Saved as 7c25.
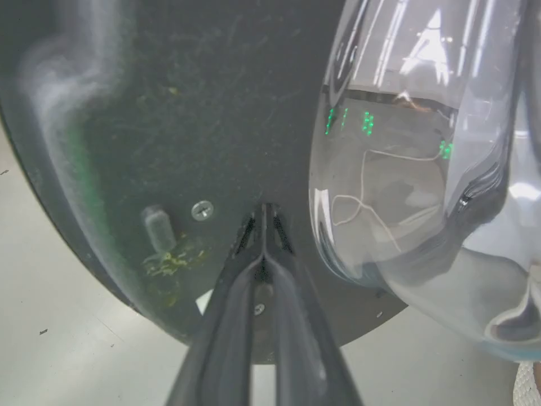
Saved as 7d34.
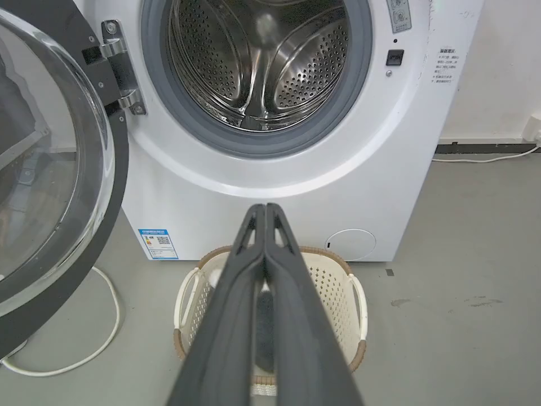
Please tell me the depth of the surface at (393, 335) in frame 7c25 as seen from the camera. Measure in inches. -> 20.9
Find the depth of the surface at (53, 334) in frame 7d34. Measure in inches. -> 23.6
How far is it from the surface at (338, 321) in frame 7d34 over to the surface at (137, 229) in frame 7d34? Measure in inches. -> 18.7
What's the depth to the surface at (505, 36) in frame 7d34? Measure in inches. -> 31.4
